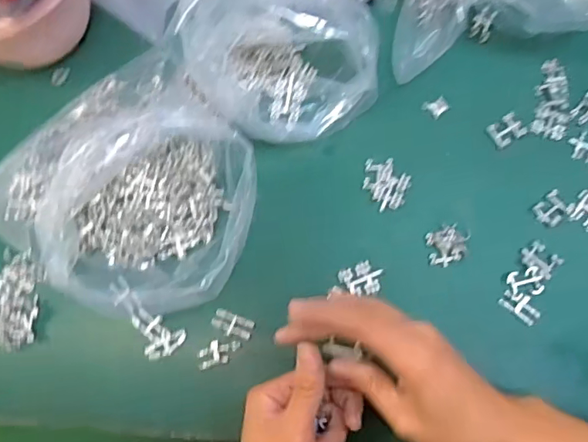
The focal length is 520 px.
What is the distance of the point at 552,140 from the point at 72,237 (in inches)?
16.04

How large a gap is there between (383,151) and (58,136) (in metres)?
0.282

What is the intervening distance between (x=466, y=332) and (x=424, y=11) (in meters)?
0.280

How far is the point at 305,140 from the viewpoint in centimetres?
44.1

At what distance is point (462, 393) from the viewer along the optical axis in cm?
27.8

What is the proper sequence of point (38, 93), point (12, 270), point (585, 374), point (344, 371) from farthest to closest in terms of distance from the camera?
point (38, 93) > point (12, 270) > point (585, 374) > point (344, 371)

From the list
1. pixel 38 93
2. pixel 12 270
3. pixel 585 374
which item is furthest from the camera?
pixel 38 93

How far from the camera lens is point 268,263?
42.3cm

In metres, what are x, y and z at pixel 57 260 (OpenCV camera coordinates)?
(-0.194, 0.034, 0.429)

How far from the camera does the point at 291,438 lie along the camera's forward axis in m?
0.289

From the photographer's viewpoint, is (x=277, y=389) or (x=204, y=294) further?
(x=204, y=294)

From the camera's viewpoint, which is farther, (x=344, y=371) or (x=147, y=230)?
(x=147, y=230)

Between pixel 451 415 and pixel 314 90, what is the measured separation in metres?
0.299

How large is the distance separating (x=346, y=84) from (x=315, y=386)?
0.259 meters

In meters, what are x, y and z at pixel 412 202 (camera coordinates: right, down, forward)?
(0.098, -0.013, 0.433)

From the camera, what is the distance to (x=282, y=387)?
32.0cm

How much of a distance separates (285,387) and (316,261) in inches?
5.06

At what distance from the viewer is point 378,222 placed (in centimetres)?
43.1

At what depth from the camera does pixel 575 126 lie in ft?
1.468

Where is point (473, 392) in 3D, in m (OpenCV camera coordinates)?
(0.098, 0.094, 0.282)

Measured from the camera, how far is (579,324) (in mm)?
392

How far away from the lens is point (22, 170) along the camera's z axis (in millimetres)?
453

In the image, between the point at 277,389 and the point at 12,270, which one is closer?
the point at 277,389
